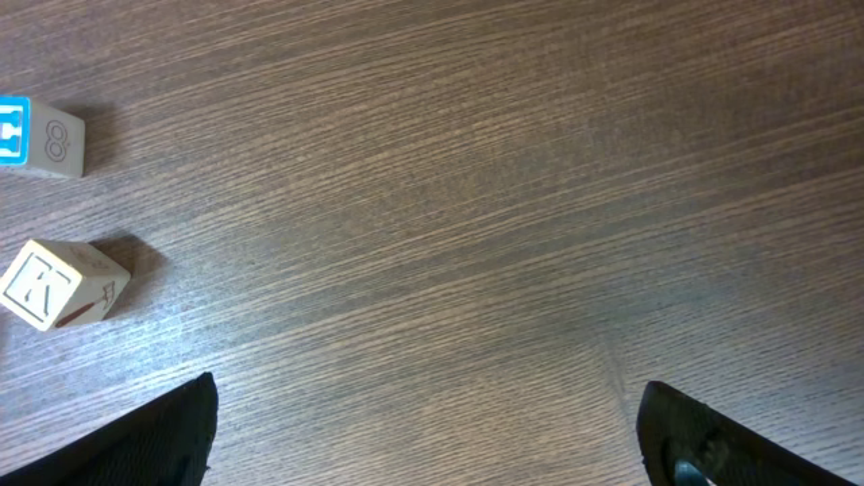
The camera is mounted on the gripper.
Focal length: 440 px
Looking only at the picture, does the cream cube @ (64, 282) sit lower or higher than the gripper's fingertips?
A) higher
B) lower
A
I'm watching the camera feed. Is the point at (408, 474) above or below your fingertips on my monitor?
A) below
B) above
A
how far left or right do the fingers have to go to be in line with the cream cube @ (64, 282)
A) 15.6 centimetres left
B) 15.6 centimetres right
A
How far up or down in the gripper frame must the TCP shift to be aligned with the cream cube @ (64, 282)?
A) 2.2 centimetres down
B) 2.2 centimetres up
A
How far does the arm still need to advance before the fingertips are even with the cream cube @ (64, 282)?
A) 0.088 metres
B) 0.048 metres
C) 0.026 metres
A
